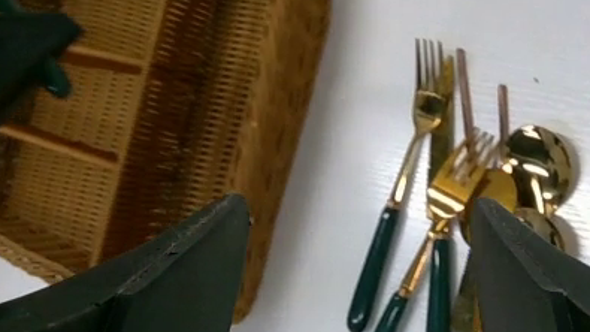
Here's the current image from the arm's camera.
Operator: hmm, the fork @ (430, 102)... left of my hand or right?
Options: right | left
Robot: right
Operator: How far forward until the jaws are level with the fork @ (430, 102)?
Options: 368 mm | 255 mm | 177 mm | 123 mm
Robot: 177 mm
